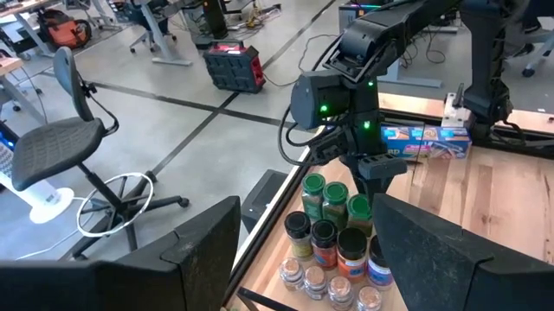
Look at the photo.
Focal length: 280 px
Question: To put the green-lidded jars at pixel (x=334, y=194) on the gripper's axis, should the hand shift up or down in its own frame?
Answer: down

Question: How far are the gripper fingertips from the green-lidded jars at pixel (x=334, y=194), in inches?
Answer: 15.6 inches

